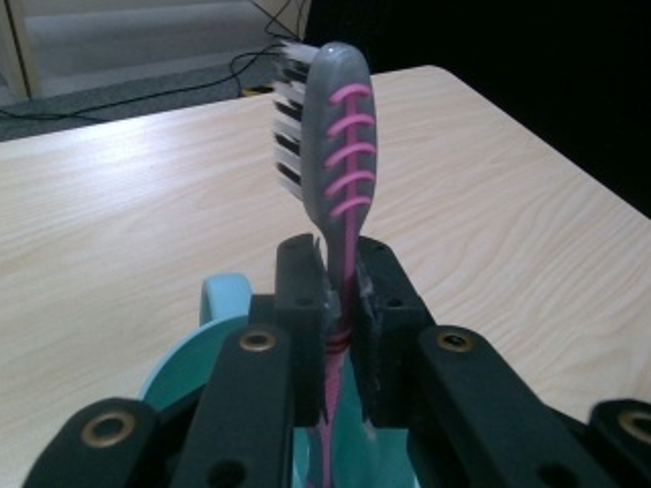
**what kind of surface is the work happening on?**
It's a light wood-grain tabletop.

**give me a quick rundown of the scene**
A black two-jaw gripper is holding a grey and pink toothbrush upright, bristles facing left. Below it is a teal cup with a handle, on a light wood-grain table. There are dark cables on the floor in the background.

**How far does the surface at [367, 450] lie from the point of view of this shot? (Unit: metres) Digits only.**
0.160

**What's the camera's distance to the pink-and-grey toothbrush near [336, 153]? (Unit: metres) Digits only.**
0.084

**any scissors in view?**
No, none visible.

**what is the distance from camera to the surface at [135, 220] minus the distance to the surface at [98, 336]
(Unit: metres) Digits only.**
0.056

**Camera-wise, the surface at [552, 74] or the surface at [428, 39], which is closer?**
surface at [552, 74]

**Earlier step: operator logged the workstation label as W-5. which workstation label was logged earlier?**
W-5

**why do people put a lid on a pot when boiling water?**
The lid traps heat and steam, so the water boils faster.

